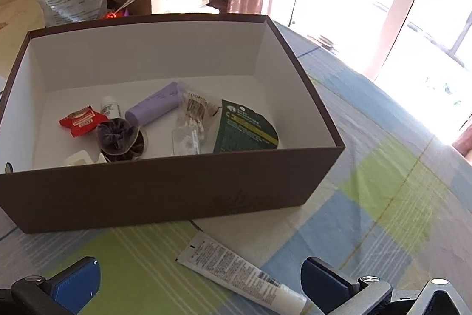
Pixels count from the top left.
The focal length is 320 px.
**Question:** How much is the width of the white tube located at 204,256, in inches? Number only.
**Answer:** 1.3

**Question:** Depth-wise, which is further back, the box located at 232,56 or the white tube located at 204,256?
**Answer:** box

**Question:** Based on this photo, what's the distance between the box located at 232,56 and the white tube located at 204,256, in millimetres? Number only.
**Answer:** 306

